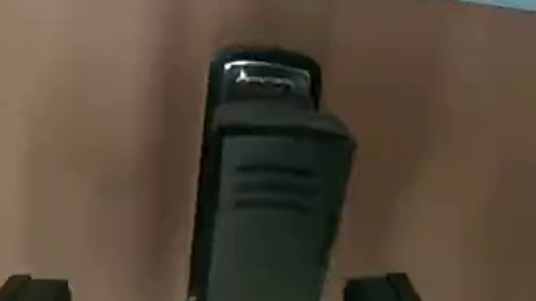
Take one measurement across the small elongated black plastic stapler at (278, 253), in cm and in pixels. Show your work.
Actual span ~ 3.4 cm
Endpoints: (190, 245), (329, 259)
Apparent span = sqrt((329 - 190)**2 + (259 - 245)**2) = 140 px
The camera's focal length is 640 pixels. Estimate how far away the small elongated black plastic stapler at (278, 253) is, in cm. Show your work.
Distance from the camera = focal length * actual span / apparent span = 640 * 3.4 / 140 = 15.5 cm
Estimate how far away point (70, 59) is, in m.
0.222
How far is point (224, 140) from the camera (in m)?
0.140
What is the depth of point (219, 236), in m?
0.152
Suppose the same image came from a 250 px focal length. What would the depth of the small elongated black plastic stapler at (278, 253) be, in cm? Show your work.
Distance from the camera = focal length * actual span / apparent span = 250 * 3.4 / 140 = 6.1 cm
